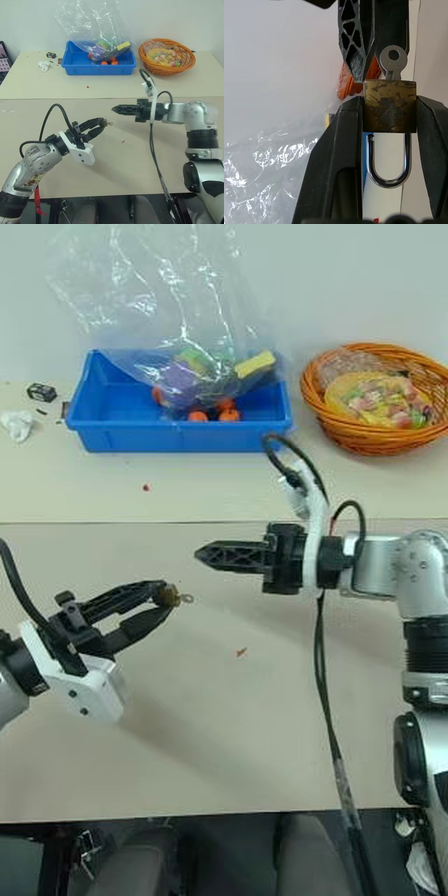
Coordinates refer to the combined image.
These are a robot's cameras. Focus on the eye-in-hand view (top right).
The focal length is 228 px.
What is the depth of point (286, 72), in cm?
68.8
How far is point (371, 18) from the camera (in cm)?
12.6
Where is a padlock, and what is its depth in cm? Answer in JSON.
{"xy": [389, 105], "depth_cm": 9.8}
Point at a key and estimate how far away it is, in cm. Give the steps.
Position in the image: (392, 63)
Edges: (379, 58), (405, 65)
Size in the image = √((405 - 379)² + (65 - 58)²) = 27 px
Actual size ≈ 1.3 cm
Distance = focal length · actual size / size in the image = 228 · 1.3 / 27 = 11.0 cm
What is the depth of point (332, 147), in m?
0.065
